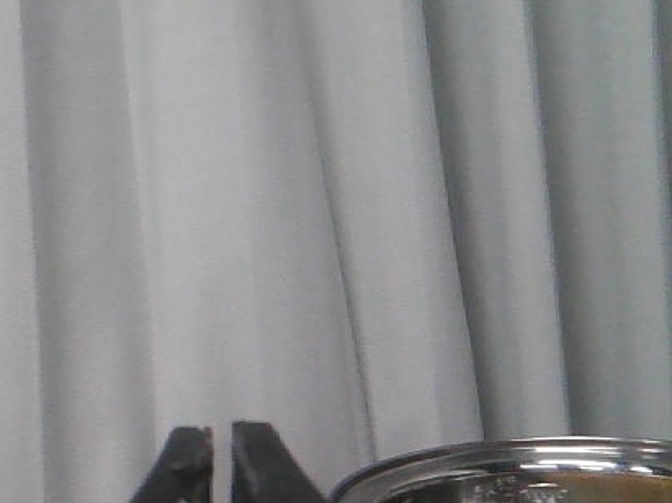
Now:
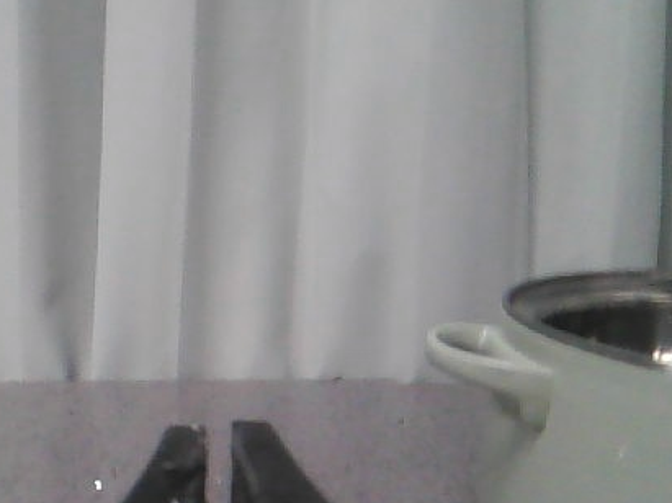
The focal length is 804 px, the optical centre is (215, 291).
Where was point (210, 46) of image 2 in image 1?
[48, 269]
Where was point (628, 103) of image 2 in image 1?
[422, 283]
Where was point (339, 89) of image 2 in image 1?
[173, 294]
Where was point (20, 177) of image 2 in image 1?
out of view
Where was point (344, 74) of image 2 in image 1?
[175, 281]
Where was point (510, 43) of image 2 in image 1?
[315, 242]
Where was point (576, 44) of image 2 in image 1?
[371, 237]
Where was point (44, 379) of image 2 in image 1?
out of view
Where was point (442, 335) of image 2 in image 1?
out of view
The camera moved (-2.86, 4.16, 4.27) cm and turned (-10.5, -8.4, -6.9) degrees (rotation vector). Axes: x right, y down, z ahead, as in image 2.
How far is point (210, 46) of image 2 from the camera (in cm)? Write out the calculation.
Same point in image 1: (48, 269)
Lens distortion: small
Corrected for the turn = (48, 269) rotated by (10.5, 8.4, 6.9) degrees = (178, 108)
Shift in y = 108 - 46 = 62 px
Pixels from centre = 108 - 291 = -183 px
Depth = (focal length · move down - pixels from centre · move ahead) / shift = (804 · 4.16 - (-183) · 4.27) / 62 = (3344.64 - (-781.41)) / 62 = 4126.05 / 62 = 66.5 cm
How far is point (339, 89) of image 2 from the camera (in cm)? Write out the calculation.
Same point in image 1: (173, 294)
Lens distortion: small
Corrected for the turn = (173, 294) rotated by (10.5, 8.4, 6.9) degrees = (300, 147)
Shift in y = 147 - 89 = 58 px
Pixels from centre = 147 - 291 = -144 px
Depth = (focal length · move down - pixels from centre · move ahead) / shift = (804 · 4.16 - (-144) · 4.27) / 58 = (3344.64 - (-614.88)) / 58 = 3959.52 / 58 = 68.3 cm
